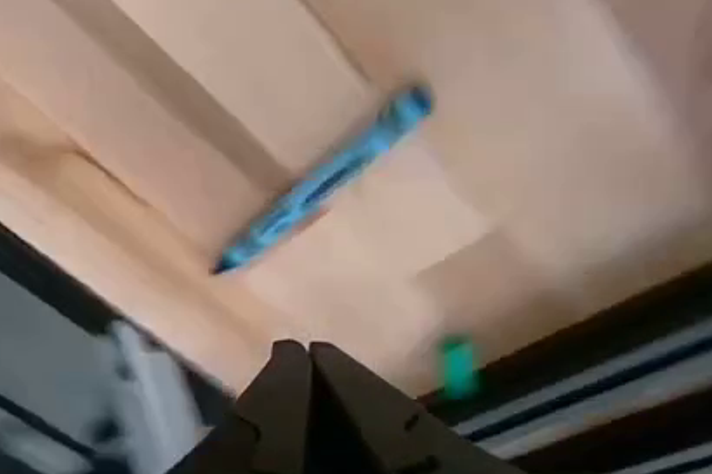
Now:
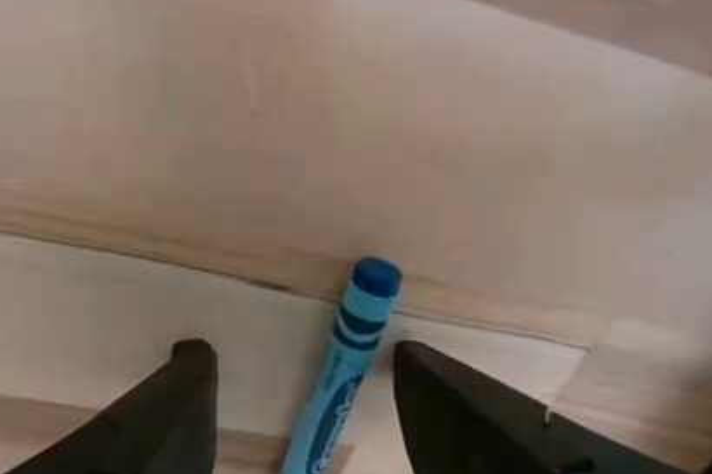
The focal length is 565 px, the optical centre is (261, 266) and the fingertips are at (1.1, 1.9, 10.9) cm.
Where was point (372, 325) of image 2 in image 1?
[405, 122]
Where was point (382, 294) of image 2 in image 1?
[422, 107]
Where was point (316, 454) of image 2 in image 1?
[316, 194]
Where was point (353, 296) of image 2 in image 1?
[404, 99]
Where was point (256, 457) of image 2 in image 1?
[264, 181]
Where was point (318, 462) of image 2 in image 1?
[314, 201]
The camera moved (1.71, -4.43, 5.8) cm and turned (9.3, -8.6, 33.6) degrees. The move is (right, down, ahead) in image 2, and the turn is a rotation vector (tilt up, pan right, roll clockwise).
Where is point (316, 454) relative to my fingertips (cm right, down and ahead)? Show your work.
Same point in image 1: (316, 194)
Lens distortion: small
With the camera's turn undone = (316, 194) rotated by (-9.3, 8.6, -33.6) degrees = (374, 238)
Parallax in y = 238 - 454 = -216 px
Pixels from centre = 238 - 266 = -28 px
Depth = (focal length · move down - pixels from centre · move ahead) / parallax = (565 · (-4.43) - (-28) · 5.8) / (-216) = (-2502.95 - (-162.4)) / (-216) = -2340.55 / (-216) = 10.8 cm
Right of the camera = (x - centre x) · depth / focal length = (316 - 261) · 10.8 / 565 = 1.1 cm
Down from the camera = (y - centre y) · depth / focal length = (454 - 266) · 10.8 / 565 = 3.6 cm
Offset = (right, down, depth) - fingertips = (1.1, 3.6, 10.8) - (1.1, 1.9, 10.9) = (0.0, 1.7, -0.1) cm
Between the fingers? maybe
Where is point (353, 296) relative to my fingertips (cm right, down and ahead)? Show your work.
Same point in image 1: (404, 99)
Lens distortion: small
With the camera's turn undone = (404, 99) rotated by (-9.3, 8.6, -33.6) degrees = (393, 112)
Parallax in y = 112 - 296 = -184 px
Pixels from centre = 112 - 266 = -154 px
Depth = (focal length · move down - pixels from centre · move ahead) / parallax = (565 · (-4.43) - (-154) · 5.8) / (-184) = (-2502.95 - (-893.2)) / (-184) = -1609.75 / (-184) = 8.7 cm
Right of the camera = (x - centre x) · depth / focal length = (353 - 261) · 8.7 / 565 = 1.4 cm
Down from the camera = (y - centre y) · depth / focal length = (296 - 266) · 8.7 / 565 = 0.5 cm
Offset = (right, down, depth) - fingertips = (1.4, 0.5, 8.7) - (1.1, 1.9, 10.9) = (0.3, -1.4, -2.2) cm
Between the fingers? no
